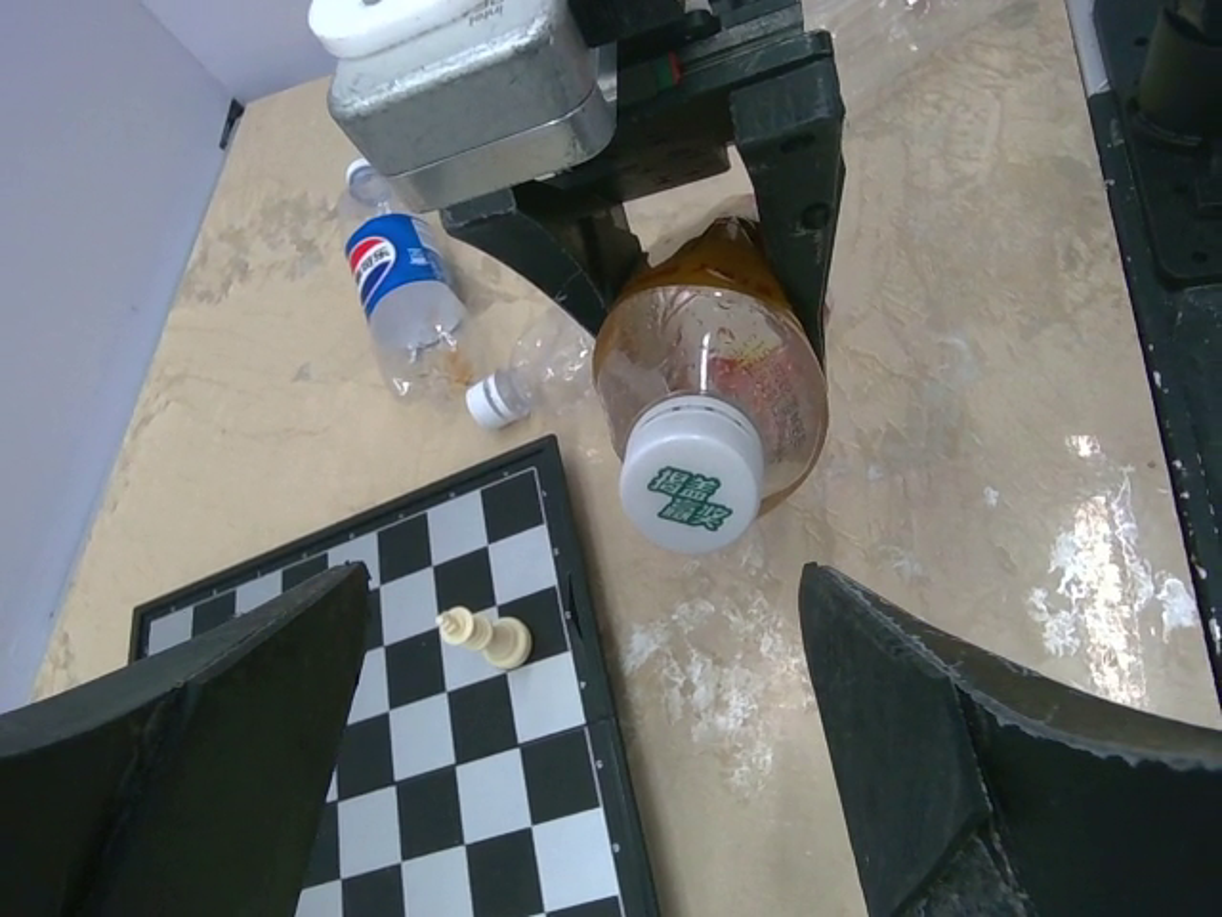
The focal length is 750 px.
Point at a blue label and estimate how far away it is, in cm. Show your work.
Pixel: (392, 249)
Edge pixels: (354, 274), (433, 243)
Size in pixels = √((433 − 354)² + (274 − 243)²) = 85 px
Real size ≈ 5.6 cm
Depth = focal length × real size ÷ size in pixels = 750 × 5.6 ÷ 85 = 49.4 cm
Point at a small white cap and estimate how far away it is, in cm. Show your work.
Pixel: (489, 402)
Edge pixels: (478, 382), (509, 425)
Size in pixels = √((509 − 478)² + (425 − 382)²) = 53 px
Real size ≈ 3.1 cm
Depth = focal length × real size ÷ size in pixels = 750 × 3.1 ÷ 53 = 43.9 cm
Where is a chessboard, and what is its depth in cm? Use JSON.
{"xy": [478, 801], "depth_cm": 35.2}
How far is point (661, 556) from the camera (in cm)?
39.0
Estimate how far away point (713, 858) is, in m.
0.325
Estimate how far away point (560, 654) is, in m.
0.367
